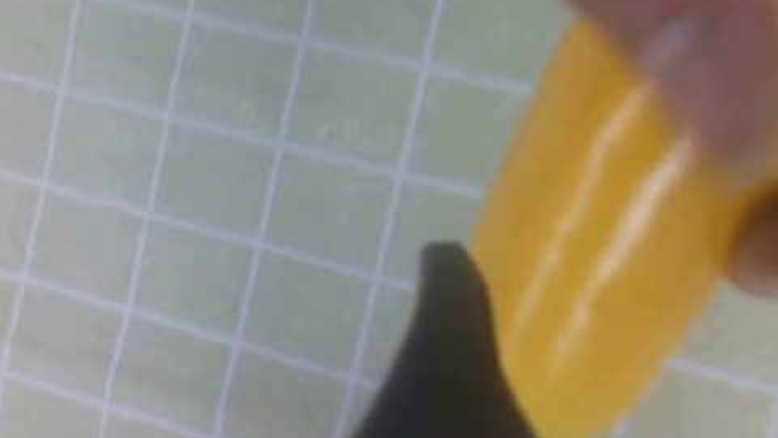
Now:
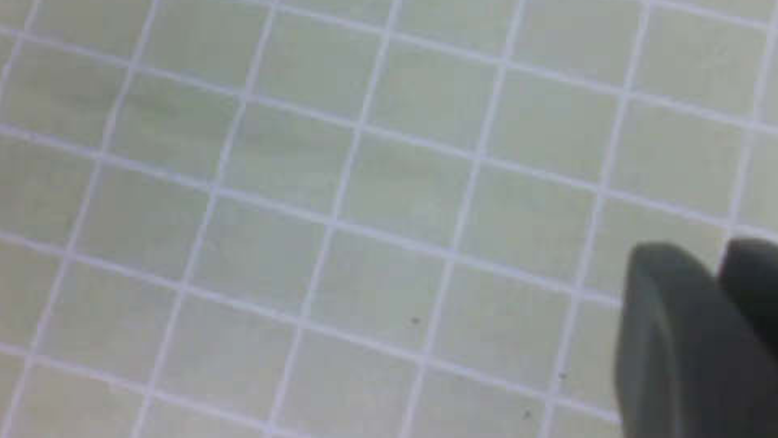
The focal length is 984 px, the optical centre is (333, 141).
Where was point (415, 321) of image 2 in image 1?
out of view
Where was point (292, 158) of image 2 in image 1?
out of view
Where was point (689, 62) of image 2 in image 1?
out of view
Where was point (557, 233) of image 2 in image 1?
out of view
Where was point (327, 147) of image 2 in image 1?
out of view
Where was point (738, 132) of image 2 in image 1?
out of view
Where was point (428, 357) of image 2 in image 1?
out of view
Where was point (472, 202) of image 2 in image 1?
out of view
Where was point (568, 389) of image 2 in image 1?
out of view
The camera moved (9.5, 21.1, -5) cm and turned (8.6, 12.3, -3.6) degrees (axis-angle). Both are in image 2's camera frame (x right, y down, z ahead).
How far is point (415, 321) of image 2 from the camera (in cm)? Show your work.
Same point in image 1: out of view, so can't triangulate
Estimated depth ≈ 32.9 cm
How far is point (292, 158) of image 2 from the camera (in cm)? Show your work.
Same point in image 1: out of view, so can't triangulate
Estimated depth ≈ 34.3 cm
